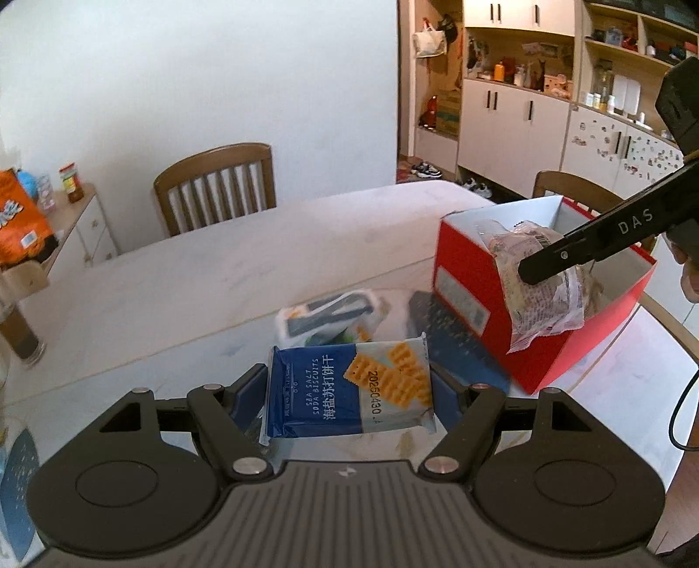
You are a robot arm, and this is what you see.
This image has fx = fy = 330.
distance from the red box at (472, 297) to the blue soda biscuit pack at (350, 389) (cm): 27.4
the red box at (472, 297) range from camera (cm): 36.3
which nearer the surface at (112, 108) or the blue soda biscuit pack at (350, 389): blue soda biscuit pack at (350, 389)
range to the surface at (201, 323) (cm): 40.3
